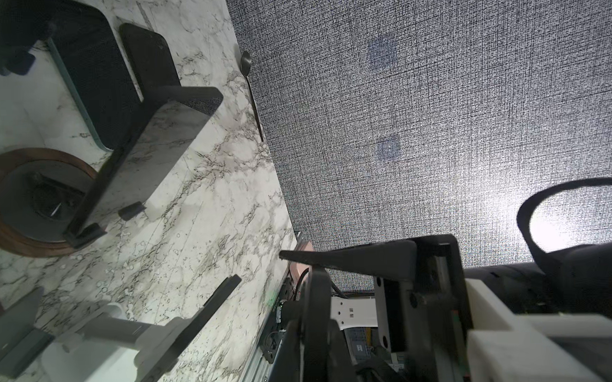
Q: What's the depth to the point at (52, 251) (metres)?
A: Approximately 0.206 m.
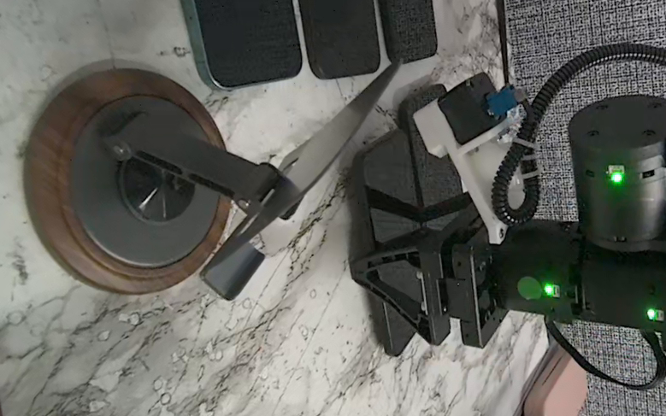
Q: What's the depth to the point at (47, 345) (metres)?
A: Approximately 0.252 m.
